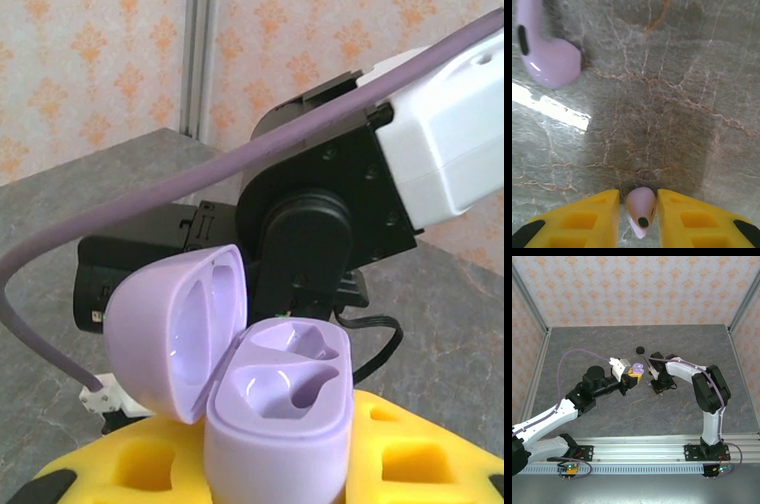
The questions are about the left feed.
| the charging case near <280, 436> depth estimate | 2.2 inches. |
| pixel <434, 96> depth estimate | 6.2 inches. |
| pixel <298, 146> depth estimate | 6.6 inches. |
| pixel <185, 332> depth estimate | 2.8 inches. |
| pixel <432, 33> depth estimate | 23.3 inches. |
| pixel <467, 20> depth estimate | 22.1 inches. |
